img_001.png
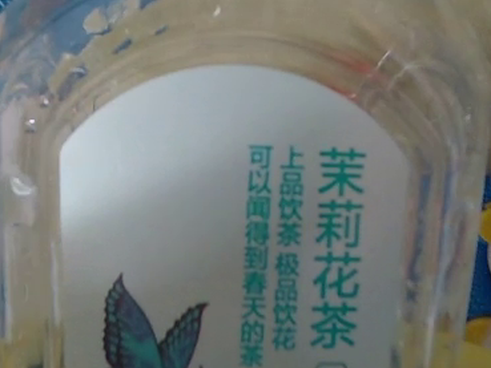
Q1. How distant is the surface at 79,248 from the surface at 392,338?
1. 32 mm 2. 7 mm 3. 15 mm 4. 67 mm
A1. 1

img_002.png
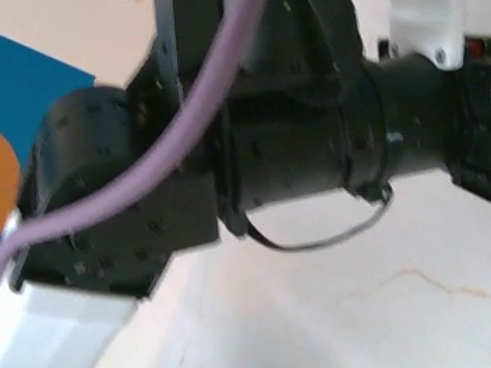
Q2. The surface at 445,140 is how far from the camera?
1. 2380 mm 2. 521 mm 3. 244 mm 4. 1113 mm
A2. 3

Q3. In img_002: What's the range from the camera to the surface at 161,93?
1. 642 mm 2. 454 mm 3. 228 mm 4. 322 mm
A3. 3

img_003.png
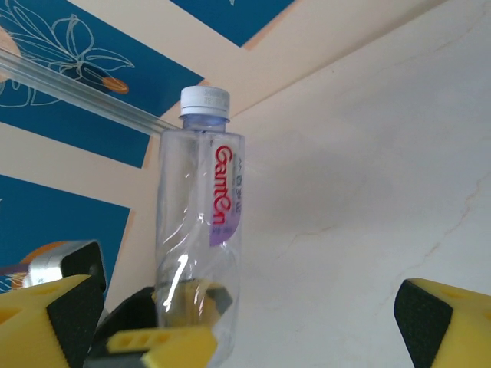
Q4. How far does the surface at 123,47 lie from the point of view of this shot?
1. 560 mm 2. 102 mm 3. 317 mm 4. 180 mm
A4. 1

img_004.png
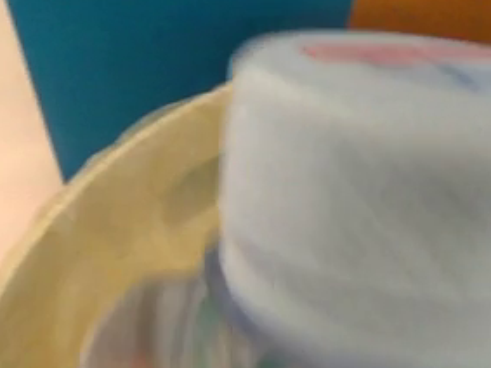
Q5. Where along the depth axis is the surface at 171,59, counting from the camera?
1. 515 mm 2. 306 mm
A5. 2

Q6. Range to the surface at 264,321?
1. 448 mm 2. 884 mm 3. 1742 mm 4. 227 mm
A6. 4

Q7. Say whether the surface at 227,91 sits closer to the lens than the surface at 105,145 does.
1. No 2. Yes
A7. 2

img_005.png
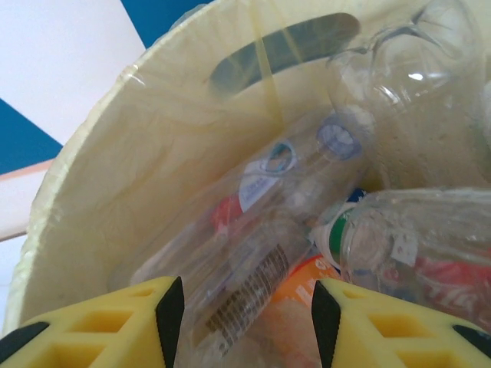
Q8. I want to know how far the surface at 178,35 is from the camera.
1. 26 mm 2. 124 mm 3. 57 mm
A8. 2

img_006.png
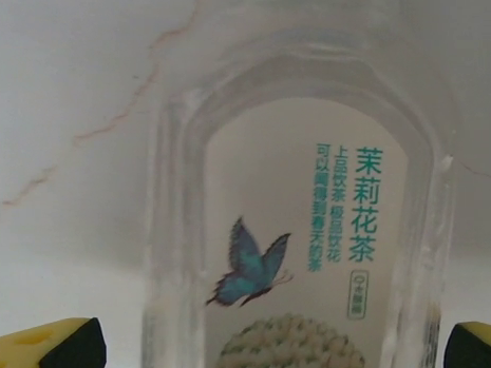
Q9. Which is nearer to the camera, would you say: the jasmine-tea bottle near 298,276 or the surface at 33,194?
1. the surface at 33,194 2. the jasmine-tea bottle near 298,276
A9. 2

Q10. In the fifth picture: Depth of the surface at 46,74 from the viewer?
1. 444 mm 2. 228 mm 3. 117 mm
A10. 2

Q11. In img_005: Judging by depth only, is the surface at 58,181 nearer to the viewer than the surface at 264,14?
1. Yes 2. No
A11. 1

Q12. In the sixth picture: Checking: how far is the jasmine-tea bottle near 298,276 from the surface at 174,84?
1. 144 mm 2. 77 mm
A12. 2

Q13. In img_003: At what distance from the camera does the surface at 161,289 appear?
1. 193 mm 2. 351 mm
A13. 1

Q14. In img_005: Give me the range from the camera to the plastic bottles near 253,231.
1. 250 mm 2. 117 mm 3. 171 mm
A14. 3

